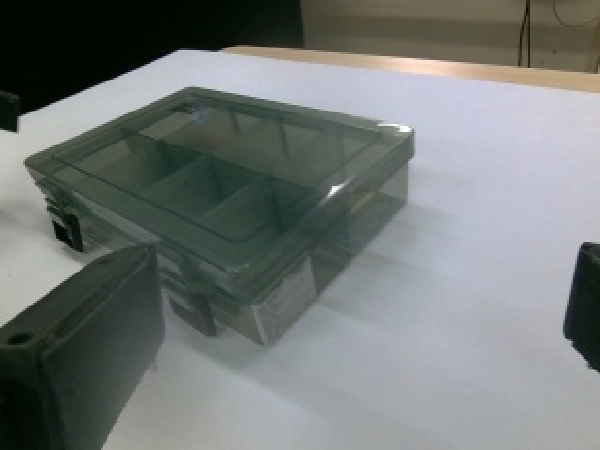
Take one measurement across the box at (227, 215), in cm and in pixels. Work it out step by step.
Real size ≈ 19.2 cm
Opposite edges: (36, 181), (367, 241)
Size in the image = sqrt((367 - 36)^2 + (241 - 181)^2) = 336 px
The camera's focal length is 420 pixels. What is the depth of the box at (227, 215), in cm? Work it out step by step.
Distance from the camera = focal length * real size / size in the image = 420 * 19.2 / 336 = 24.0 cm
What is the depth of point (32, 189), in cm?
32.5
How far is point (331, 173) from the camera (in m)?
0.207
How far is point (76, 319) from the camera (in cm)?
6.3
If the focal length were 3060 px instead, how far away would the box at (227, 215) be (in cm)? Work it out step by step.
Distance from the camera = focal length * real size / size in the image = 3060 * 19.2 / 336 = 174.9 cm
